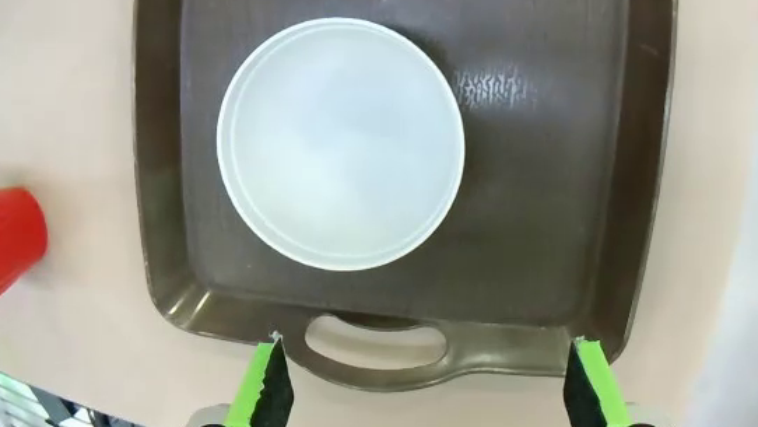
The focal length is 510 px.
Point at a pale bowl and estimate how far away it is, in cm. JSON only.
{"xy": [340, 142], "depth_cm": 26.6}
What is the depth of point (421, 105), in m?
0.254
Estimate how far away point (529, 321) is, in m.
0.293
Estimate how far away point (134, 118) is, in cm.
25.3
